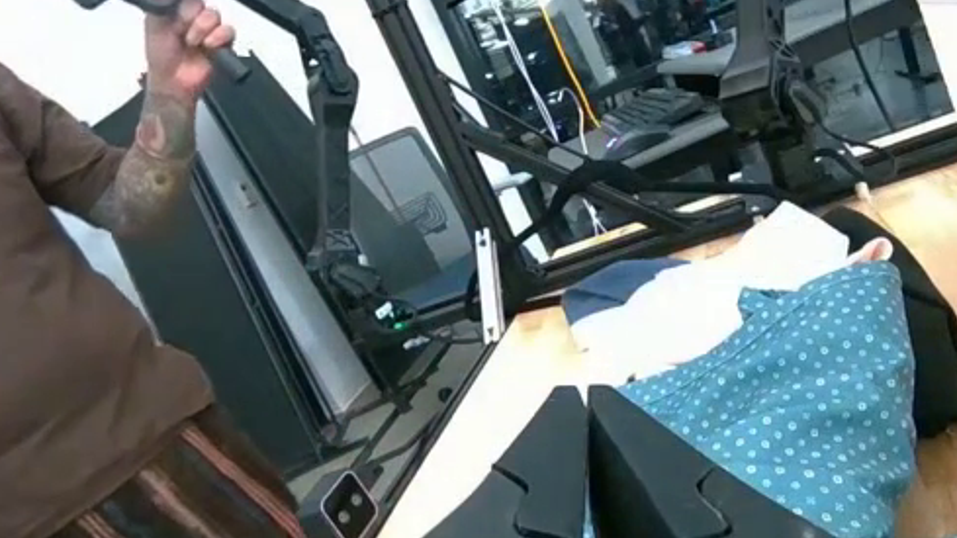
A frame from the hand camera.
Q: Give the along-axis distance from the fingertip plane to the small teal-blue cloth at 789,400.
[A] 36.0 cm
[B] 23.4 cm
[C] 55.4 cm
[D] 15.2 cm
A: D
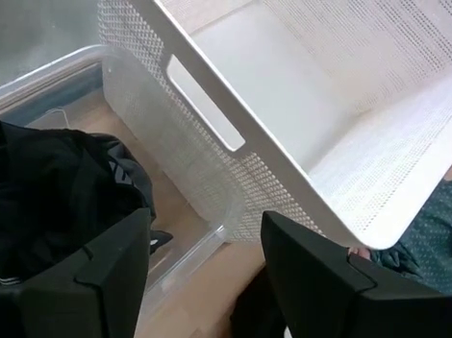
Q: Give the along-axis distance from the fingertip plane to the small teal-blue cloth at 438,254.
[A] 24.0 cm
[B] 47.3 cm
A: A
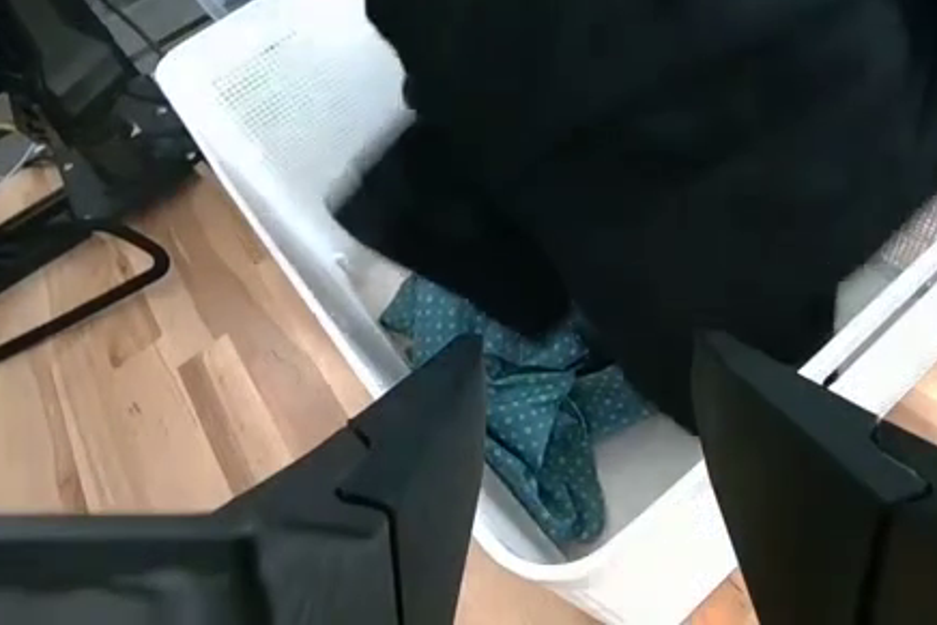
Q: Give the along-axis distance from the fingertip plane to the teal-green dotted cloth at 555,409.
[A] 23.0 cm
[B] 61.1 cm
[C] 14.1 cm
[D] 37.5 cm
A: A
